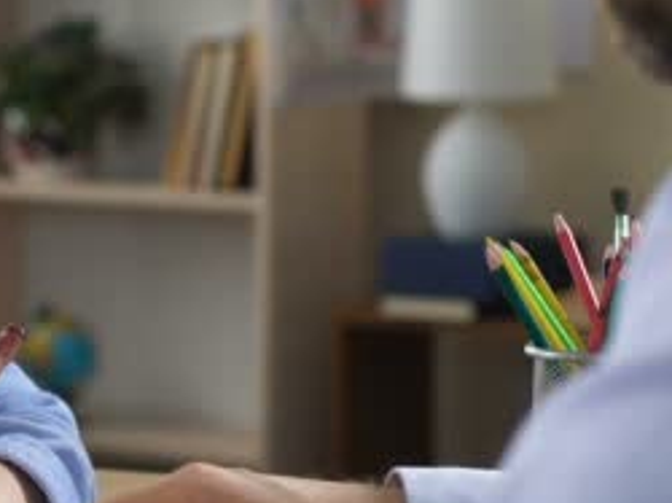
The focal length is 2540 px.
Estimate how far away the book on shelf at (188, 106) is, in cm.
463.3
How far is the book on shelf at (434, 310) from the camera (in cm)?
432.4
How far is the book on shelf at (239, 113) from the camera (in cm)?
457.0
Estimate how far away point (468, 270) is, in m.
4.309
